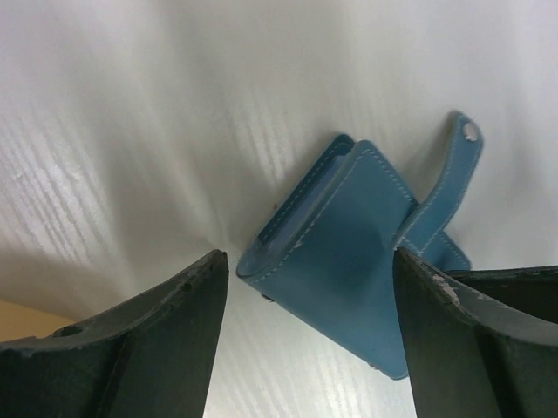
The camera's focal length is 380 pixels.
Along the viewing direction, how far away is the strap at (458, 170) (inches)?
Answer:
Depth: 6.5 in.
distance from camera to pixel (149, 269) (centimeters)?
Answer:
About 15.2 cm from the camera.
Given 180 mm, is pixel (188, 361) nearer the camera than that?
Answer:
yes
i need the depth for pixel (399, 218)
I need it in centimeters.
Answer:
Estimated at 15.7 cm.
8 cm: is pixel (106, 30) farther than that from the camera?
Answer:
yes
